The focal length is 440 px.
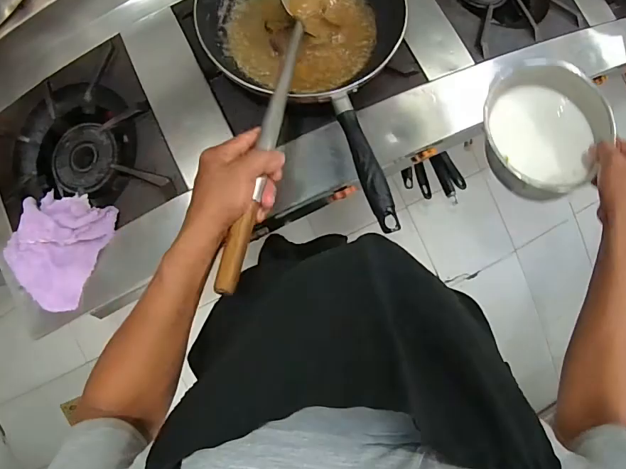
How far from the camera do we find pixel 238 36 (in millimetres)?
587

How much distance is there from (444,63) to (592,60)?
33.6 centimetres

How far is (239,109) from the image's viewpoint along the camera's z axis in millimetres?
609

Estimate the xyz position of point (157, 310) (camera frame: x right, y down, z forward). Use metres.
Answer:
(-0.143, 0.070, 0.382)

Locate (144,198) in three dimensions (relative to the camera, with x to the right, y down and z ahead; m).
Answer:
(-0.242, -0.055, 0.600)

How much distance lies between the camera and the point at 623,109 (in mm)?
1429

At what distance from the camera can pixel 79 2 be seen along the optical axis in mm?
620

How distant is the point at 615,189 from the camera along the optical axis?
352 mm

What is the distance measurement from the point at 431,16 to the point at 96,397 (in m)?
0.700

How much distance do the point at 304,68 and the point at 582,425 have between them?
55.1cm

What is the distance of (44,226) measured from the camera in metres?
0.570

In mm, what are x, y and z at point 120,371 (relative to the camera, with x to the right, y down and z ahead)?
(-175, 124, 357)

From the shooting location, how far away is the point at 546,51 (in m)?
0.671

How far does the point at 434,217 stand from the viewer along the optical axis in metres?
1.341

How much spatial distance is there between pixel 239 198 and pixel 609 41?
0.765 meters

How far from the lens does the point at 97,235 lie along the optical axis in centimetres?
57.4

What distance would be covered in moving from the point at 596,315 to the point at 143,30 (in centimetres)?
74.1

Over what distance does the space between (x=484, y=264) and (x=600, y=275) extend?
1.036 m
